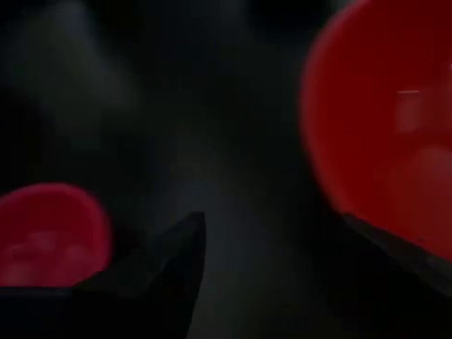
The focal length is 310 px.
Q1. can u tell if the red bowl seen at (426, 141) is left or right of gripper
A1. Confirmed: right.

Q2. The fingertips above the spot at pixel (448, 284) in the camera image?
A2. Yes.

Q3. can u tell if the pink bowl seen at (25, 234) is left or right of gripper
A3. Confirmed: left.

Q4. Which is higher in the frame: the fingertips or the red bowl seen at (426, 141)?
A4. In the frame, the red bowl seen at (426, 141) appears higher than the fingertips.

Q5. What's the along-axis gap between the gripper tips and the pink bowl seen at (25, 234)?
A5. Close to 11.1 cm.

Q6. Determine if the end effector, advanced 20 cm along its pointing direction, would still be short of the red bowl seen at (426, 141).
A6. no

